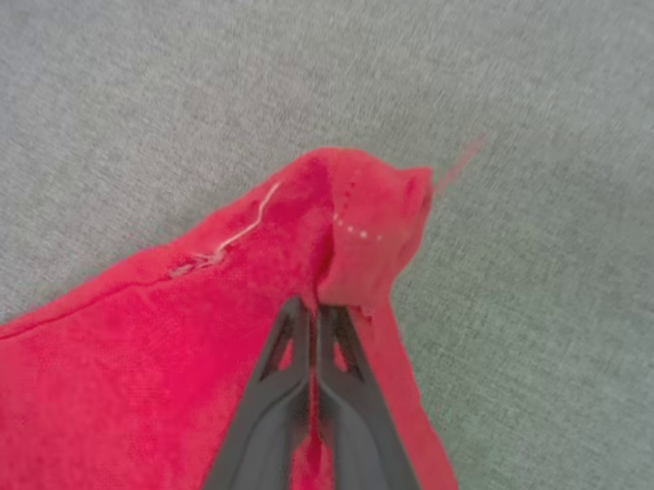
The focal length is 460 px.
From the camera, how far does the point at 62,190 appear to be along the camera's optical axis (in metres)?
0.18

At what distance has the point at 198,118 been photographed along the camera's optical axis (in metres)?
0.18

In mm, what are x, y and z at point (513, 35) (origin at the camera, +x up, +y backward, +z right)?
(83, -183, 74)

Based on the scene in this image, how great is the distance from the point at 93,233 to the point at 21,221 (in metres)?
0.03

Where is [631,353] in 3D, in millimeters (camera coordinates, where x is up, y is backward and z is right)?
(-38, -166, 106)

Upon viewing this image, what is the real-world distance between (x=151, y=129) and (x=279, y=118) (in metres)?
0.05

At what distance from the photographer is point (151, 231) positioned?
177mm

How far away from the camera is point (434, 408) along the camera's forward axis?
166 millimetres

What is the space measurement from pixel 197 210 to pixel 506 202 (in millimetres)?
116

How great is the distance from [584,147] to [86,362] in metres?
0.20

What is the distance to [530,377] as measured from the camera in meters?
0.17

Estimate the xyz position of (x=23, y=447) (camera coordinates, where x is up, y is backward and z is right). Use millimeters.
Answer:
(-73, -161, -109)

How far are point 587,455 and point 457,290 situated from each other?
0.07 meters

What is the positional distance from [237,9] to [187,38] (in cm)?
2.4

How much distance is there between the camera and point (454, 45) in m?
0.18

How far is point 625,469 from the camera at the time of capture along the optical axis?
0.16m

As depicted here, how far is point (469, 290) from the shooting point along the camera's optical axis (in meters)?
0.17

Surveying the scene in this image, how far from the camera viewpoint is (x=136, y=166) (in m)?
0.18
